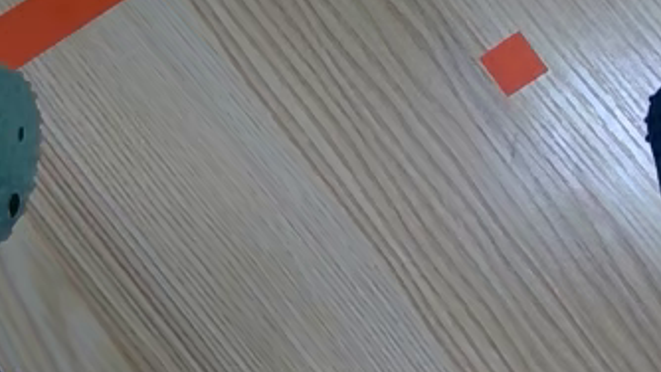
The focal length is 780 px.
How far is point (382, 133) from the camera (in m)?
0.29
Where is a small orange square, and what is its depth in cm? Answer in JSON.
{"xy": [511, 62], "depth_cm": 30.6}
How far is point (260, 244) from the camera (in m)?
0.28
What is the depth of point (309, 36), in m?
0.30
